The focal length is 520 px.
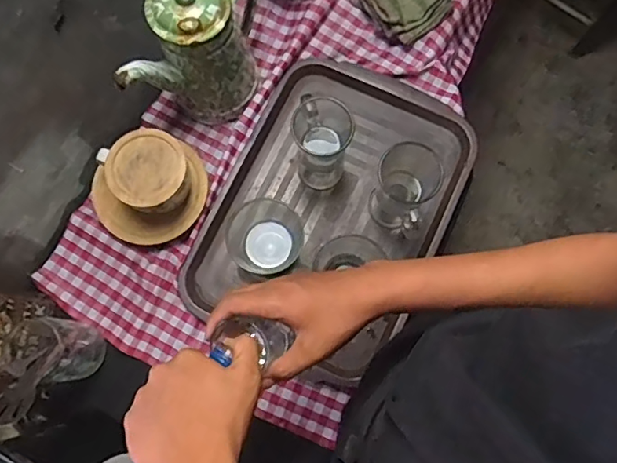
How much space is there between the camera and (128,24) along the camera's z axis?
26.10 inches

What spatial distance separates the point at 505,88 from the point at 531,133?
0.550 feet

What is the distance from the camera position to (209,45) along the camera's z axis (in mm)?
618

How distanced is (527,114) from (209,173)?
1.244 metres

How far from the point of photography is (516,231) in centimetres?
154.6

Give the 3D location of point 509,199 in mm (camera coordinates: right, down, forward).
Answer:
(600, -95, 1556)

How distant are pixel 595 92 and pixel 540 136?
24.0 centimetres

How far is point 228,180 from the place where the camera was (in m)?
0.748

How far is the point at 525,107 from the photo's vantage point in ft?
5.410

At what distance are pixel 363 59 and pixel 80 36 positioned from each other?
0.393m

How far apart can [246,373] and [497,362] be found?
18.1cm

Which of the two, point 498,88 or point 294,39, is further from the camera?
point 498,88

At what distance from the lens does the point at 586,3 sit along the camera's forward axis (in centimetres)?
157.6

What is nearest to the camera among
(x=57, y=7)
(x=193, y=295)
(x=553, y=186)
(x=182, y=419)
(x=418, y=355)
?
(x=182, y=419)

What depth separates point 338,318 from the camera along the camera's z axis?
0.434 m

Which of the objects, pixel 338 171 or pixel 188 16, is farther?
pixel 338 171

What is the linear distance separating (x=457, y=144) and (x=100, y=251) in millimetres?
540

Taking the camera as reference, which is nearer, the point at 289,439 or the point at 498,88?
the point at 289,439

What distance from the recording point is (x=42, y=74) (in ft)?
1.892

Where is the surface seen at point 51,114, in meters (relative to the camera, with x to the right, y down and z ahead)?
(-0.307, -0.140, 0.624)

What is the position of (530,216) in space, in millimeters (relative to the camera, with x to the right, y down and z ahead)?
(659, -43, 1553)

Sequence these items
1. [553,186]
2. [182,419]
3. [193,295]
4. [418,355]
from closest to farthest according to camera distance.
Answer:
1. [182,419]
2. [418,355]
3. [193,295]
4. [553,186]

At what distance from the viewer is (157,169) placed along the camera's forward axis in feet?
2.138
